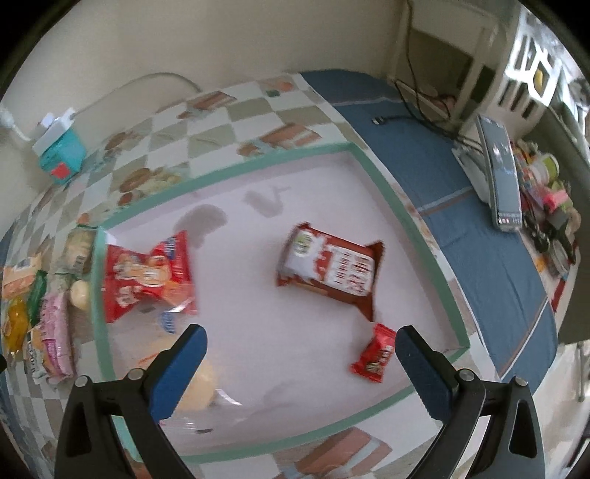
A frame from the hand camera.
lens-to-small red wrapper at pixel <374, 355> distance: 15 centimetres.
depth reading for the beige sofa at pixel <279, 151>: Beige sofa not visible.
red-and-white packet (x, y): <329, 266>
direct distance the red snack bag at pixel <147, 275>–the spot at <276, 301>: 11 centimetres.
